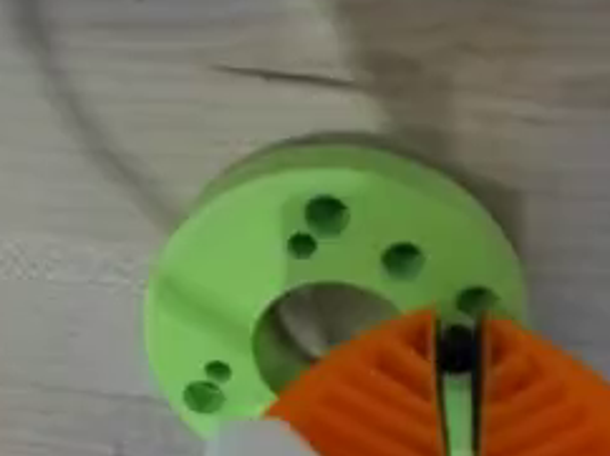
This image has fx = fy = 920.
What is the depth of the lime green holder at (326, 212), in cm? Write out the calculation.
True span ≈ 8.3 cm
Edges: (144, 326), (480, 204)
Span in the image = sqrt((480 - 144)^2 + (326 - 204)^2) = 357 px
Depth = focal length * true span / span in the image = 920 * 8.3 / 357 = 21.4 cm
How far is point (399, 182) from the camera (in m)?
0.204
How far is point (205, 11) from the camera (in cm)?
19.2
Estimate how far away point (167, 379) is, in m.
0.223
